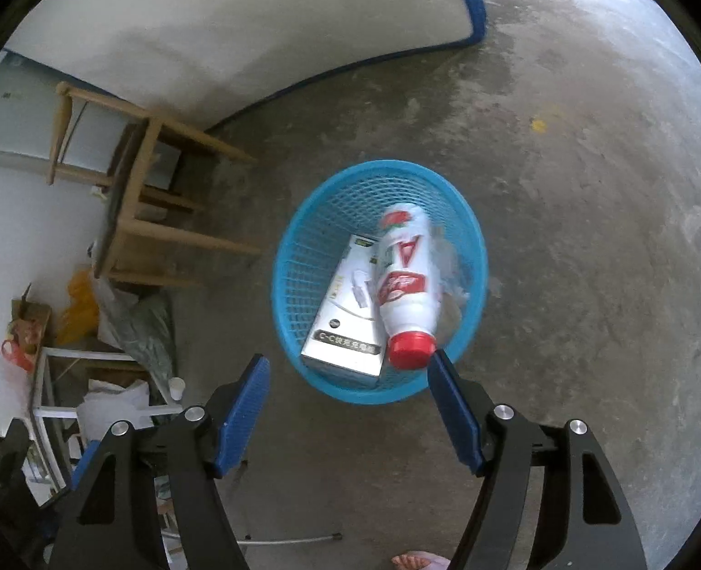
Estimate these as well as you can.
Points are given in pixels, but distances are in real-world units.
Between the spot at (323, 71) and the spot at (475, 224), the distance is 744 millimeters.
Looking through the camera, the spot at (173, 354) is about 1004 millimeters away.
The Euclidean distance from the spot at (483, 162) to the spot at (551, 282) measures 224 millimeters.
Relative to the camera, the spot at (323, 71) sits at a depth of 646 millimeters.
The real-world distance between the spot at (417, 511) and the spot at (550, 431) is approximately 493 millimeters.
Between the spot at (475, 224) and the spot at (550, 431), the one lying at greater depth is the spot at (475, 224).
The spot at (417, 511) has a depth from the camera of 382 millimeters.
